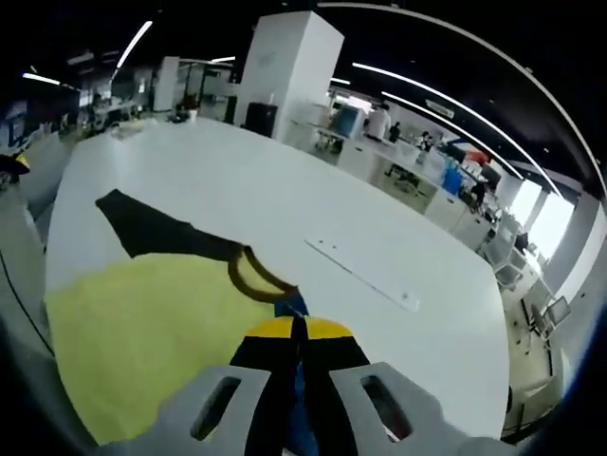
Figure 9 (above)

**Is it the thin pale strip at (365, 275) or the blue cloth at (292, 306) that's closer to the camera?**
The blue cloth.

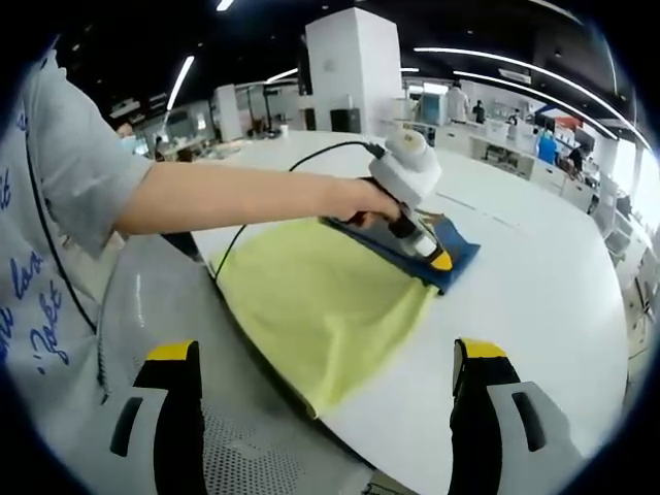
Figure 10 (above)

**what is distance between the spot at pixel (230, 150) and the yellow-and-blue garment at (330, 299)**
About 1362 mm.

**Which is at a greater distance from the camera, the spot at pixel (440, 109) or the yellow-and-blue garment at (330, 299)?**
The spot at pixel (440, 109).

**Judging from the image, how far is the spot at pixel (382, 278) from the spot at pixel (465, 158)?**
About 949 mm.

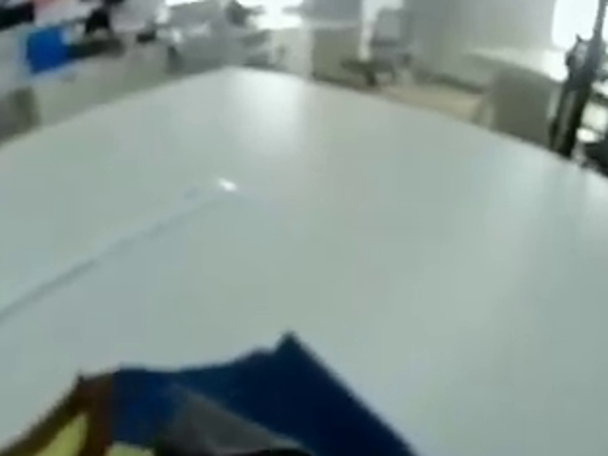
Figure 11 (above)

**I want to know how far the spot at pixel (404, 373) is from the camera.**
About 226 mm.

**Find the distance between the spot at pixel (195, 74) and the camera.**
About 2185 mm.

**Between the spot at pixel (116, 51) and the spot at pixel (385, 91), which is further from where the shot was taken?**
The spot at pixel (385, 91).

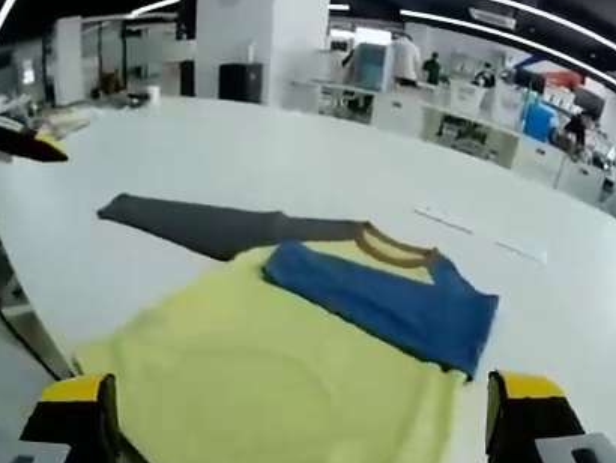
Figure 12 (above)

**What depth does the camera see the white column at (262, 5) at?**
About 2367 mm.

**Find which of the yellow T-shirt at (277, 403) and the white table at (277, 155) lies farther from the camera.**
The white table.

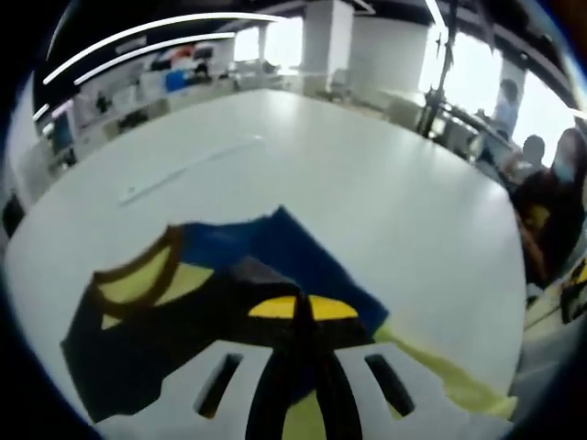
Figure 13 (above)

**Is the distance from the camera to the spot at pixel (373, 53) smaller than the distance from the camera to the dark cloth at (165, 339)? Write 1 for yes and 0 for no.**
0

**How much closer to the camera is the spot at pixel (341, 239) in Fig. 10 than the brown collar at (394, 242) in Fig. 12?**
79 mm.

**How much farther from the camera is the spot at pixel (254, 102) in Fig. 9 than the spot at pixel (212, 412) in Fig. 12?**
2180 mm.

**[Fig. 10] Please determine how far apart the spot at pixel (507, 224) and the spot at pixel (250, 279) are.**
About 600 mm.

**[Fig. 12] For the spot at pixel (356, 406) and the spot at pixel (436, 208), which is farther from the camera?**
The spot at pixel (436, 208).

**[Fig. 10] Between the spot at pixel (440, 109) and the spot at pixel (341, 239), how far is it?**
About 2314 mm.

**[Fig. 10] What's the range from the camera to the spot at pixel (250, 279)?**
About 344 mm.

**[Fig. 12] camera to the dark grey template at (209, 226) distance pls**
About 486 mm.

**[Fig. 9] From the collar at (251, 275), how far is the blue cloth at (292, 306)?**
About 88 mm.

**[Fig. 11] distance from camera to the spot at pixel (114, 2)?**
About 3138 mm.

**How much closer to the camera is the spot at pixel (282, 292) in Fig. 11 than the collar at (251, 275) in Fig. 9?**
45 mm.

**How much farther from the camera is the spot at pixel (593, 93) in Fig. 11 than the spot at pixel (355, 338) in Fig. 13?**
543 mm.

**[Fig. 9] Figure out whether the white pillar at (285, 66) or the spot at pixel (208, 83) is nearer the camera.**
The white pillar at (285, 66).

